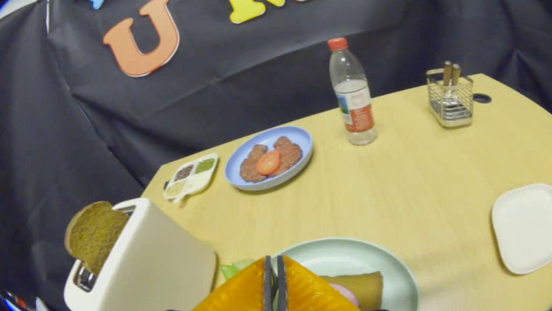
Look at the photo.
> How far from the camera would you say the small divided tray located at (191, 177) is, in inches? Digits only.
22.6
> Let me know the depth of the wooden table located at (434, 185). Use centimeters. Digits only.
27.7
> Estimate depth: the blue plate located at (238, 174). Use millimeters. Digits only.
505
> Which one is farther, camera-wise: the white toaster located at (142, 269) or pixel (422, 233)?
pixel (422, 233)
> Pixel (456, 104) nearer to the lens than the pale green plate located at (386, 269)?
no
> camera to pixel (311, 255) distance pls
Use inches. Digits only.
10.2
